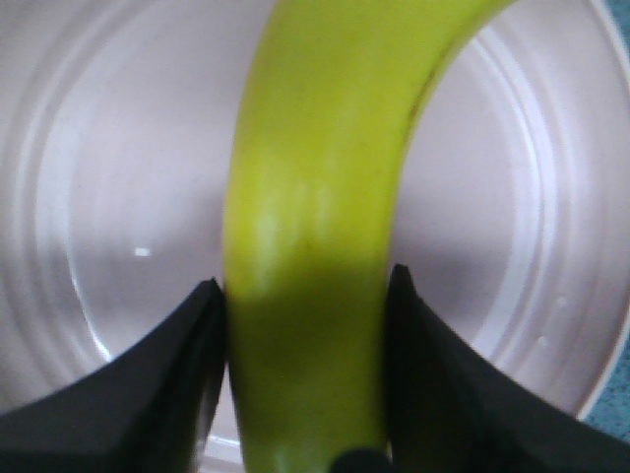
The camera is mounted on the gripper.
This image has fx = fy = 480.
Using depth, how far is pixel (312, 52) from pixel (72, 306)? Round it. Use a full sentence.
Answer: The direct distance between pixel (312, 52) and pixel (72, 306) works out to 0.10 m.
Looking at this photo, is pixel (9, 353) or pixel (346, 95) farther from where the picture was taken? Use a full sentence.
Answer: Comparing pixel (346, 95) and pixel (9, 353), the more distant object is pixel (9, 353).
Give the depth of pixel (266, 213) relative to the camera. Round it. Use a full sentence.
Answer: Relative to the camera, pixel (266, 213) sits at a depth of 0.10 m.
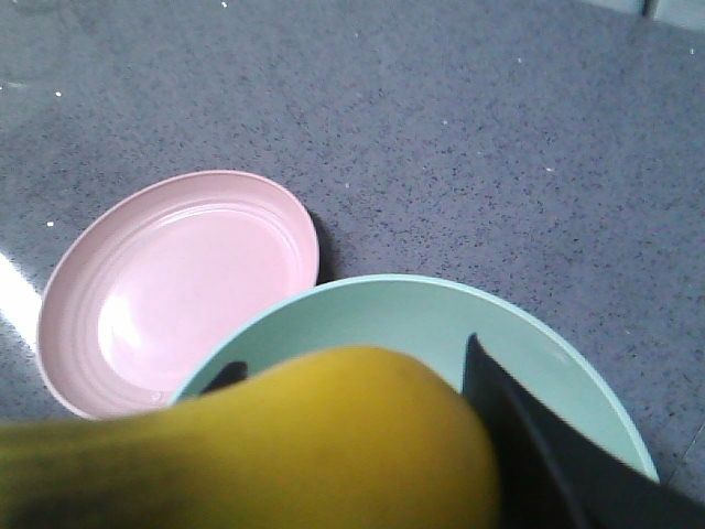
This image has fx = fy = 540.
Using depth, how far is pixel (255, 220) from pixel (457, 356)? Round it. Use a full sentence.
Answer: The direct distance between pixel (255, 220) and pixel (457, 356) works out to 0.20 m.
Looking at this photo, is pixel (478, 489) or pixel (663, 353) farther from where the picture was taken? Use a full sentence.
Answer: Comparing pixel (663, 353) and pixel (478, 489), the more distant object is pixel (663, 353).
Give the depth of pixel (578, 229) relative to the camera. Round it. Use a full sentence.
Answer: Relative to the camera, pixel (578, 229) sits at a depth of 0.36 m.
